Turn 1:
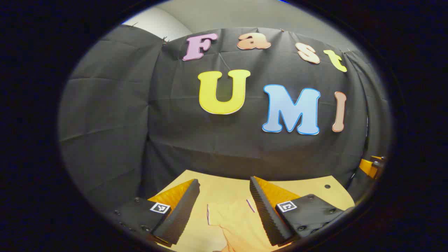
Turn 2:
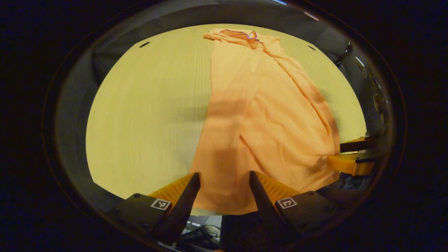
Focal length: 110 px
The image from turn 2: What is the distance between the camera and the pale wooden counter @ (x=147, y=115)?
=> I'd estimate 16.8 cm.
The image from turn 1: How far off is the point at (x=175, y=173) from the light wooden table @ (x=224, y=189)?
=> My estimate is 47.8 cm.
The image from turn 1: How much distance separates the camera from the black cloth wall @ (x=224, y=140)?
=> Maybe 70.5 cm.
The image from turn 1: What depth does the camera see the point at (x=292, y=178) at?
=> Maybe 61.2 cm.
